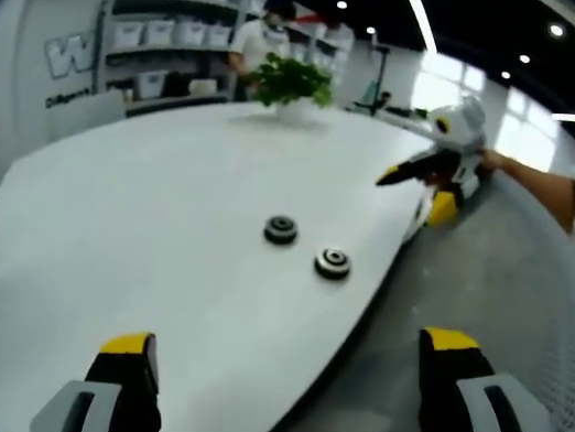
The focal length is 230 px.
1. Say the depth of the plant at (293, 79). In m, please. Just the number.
0.784
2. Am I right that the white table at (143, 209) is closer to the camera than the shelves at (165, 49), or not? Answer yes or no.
Yes
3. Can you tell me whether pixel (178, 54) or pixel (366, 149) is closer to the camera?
pixel (366, 149)
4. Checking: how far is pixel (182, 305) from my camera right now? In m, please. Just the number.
0.201
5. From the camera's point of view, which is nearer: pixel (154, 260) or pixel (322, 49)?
pixel (154, 260)
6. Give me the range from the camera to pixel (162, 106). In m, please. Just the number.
2.215
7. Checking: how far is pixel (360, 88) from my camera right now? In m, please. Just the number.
4.281
